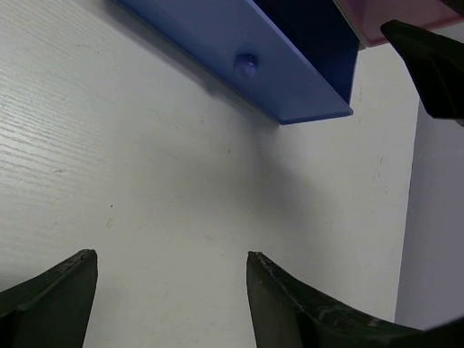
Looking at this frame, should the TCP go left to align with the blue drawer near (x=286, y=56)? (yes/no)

no

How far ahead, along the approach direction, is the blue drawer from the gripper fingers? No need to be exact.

178 mm

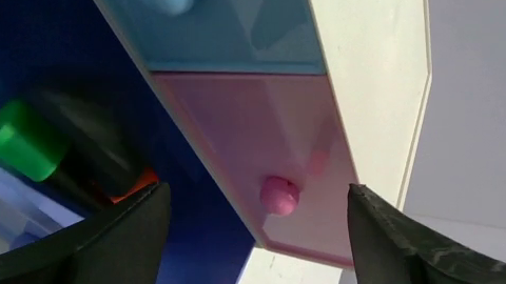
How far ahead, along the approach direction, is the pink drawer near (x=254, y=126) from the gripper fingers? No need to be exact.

32 mm

